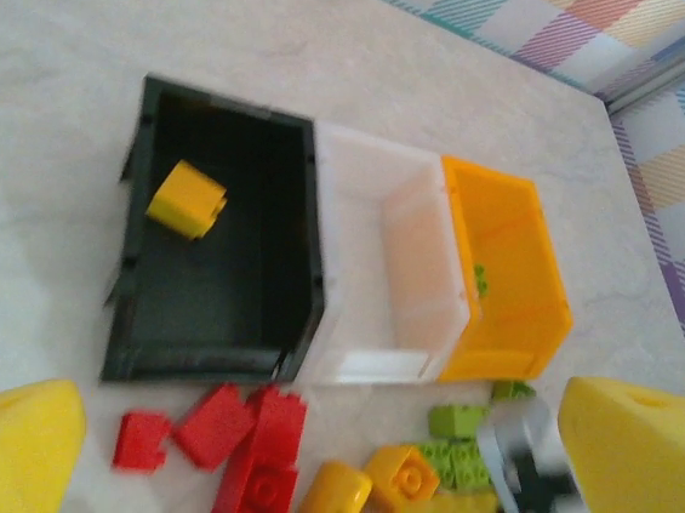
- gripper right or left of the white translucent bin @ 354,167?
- Left.
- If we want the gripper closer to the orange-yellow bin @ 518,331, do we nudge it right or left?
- Right.
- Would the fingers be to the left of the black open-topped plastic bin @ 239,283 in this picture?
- No.
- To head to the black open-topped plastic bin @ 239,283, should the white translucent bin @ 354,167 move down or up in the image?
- Down.
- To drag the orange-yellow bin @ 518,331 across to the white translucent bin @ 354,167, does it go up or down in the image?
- Up.
